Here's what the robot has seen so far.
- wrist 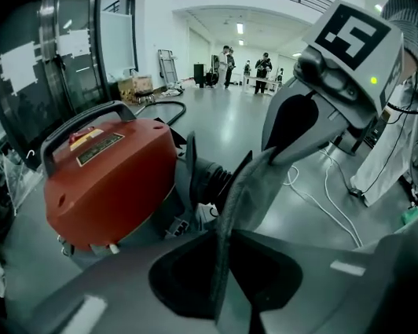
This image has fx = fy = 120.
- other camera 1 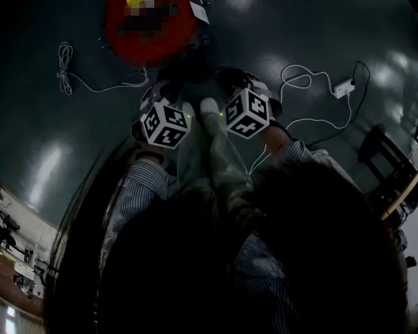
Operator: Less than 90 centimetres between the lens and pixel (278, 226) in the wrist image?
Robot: Yes
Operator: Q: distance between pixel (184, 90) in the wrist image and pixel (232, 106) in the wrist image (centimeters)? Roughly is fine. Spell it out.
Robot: One hundred eighty-eight centimetres
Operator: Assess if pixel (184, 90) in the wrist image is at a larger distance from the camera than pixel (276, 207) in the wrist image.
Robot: Yes
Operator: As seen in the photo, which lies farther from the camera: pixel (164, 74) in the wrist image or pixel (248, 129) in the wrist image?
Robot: Pixel (164, 74) in the wrist image
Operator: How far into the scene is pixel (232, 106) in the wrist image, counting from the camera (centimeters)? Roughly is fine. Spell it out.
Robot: One hundred seventy-eight centimetres
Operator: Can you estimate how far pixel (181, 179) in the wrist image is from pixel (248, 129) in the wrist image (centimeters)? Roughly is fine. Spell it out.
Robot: One hundred seventeen centimetres
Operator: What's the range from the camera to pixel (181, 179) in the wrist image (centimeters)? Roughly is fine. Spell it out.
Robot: Fourteen centimetres
